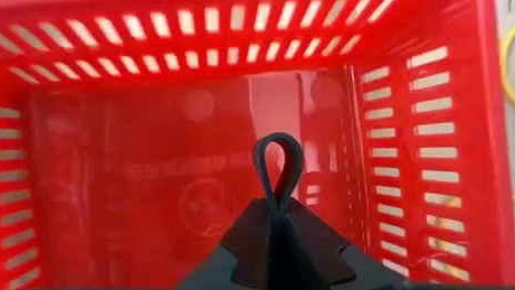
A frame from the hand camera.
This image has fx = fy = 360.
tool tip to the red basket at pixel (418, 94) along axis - 0.5 inches
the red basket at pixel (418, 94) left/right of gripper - right
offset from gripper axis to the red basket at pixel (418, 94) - right 1.7 inches / up 1.4 inches
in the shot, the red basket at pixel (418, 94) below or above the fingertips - above
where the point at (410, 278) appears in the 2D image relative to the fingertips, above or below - below
